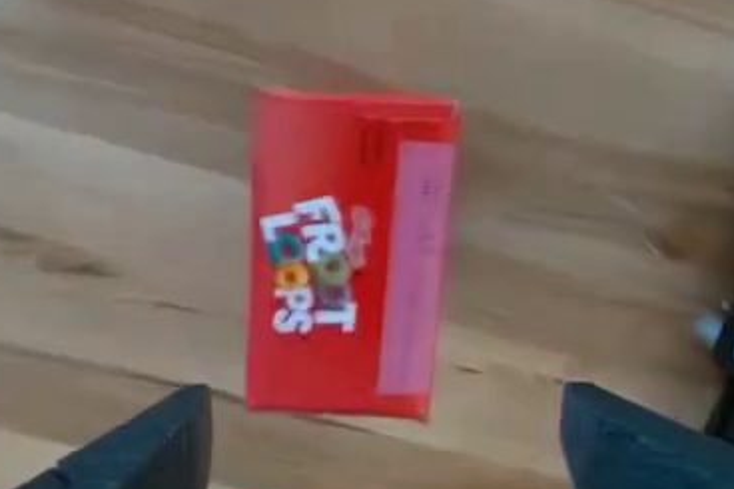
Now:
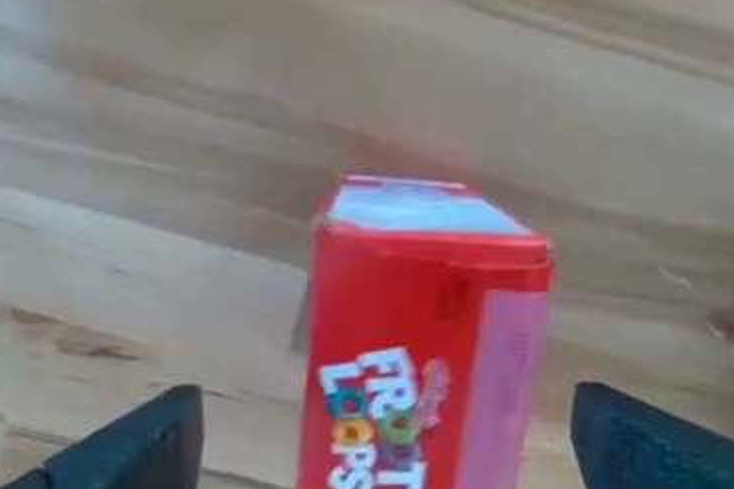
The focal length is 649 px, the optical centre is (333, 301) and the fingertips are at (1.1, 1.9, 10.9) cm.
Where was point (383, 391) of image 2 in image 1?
[317, 237]
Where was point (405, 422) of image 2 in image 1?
[337, 265]
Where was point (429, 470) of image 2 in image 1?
[360, 308]
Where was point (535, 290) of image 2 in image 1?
[445, 141]
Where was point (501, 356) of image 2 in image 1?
[418, 201]
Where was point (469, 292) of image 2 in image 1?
[386, 140]
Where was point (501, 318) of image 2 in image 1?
[417, 166]
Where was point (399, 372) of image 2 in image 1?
[330, 219]
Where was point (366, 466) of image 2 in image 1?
[304, 307]
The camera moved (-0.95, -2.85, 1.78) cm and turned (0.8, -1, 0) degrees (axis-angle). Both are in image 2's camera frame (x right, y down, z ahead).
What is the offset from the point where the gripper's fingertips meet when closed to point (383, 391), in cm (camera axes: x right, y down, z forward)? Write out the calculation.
Match in image 1: (317, 237)
Lens distortion: small
Corrected for the turn = (317, 237) rotated by (-0.8, 1, 0) degrees = (328, 246)
Parallax in y = 246 - 391 = -145 px
Pixels from centre = 246 - 301 = -55 px
Depth = (focal length * move down - pixels from centre * move ahead) / parallax = (649 * (-2.85) - (-55) * 1.78) / (-145) = (-1849.65 - (-97.9)) / (-145) = -1751.75 / (-145) = 12.1 cm
Right of the camera = (x - centre x) * depth / focal length = (383 - 333) * 12.1 / 649 = 0.9 cm
Down from the camera = (y - centre y) * depth / focal length = (391 - 301) * 12.1 / 649 = 1.7 cm
Offset = (right, down, depth) - fingertips = (0.9, 1.7, 12.1) - (1.1, 1.9, 10.9) = (-0.2, -0.2, 1.2) cm
Is that point where the fingertips would close? maybe
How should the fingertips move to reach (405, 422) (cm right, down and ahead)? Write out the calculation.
Match in image 1: (337, 265)
Lens distortion: small
Corrected for the turn = (337, 265) rotated by (-0.8, 1, 0) degrees = (348, 274)
Parallax in y = 274 - 422 = -148 px
Pixels from centre = 274 - 301 = -27 px
Depth = (focal length * move down - pixels from centre * move ahead) / parallax = (649 * (-2.85) - (-27) * 1.78) / (-148) = (-1849.65 - (-48.06)) / (-148) = -1801.59 / (-148) = 12.2 cm
Right of the camera = (x - centre x) * depth / focal length = (405 - 333) * 12.2 / 649 = 1.4 cm
Down from the camera = (y - centre y) * depth / focal length = (422 - 301) * 12.2 / 649 = 2.3 cm
Offset = (right, down, depth) - fingertips = (1.4, 2.3, 12.2) - (1.1, 1.9, 10.9) = (0.3, 0.4, 1.3) cm
Is that point where the fingertips would close? maybe
